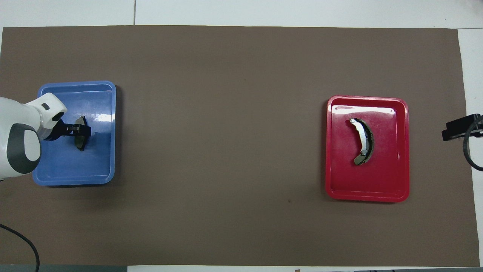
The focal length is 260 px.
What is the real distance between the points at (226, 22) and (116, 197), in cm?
69.2
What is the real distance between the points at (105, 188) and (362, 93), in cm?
90.4
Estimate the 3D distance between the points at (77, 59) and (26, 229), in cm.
57.4
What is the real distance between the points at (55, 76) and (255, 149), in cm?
72.7
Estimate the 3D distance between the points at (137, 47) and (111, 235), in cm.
62.3
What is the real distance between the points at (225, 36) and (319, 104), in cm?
39.6
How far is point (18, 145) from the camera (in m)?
0.536
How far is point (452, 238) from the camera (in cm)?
81.7
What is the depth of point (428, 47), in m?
0.885
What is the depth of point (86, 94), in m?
0.872
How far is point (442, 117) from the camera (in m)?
0.863
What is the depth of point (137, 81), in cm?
87.7
